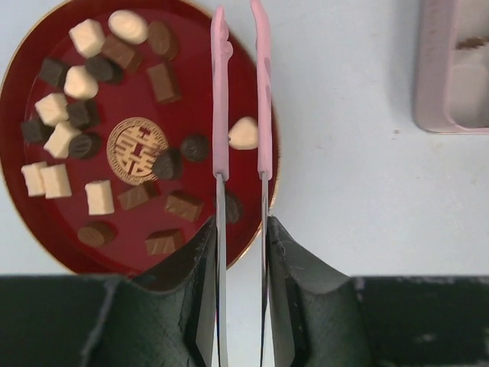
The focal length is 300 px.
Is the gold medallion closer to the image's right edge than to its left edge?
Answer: no
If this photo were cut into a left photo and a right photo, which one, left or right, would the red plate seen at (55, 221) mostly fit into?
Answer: left
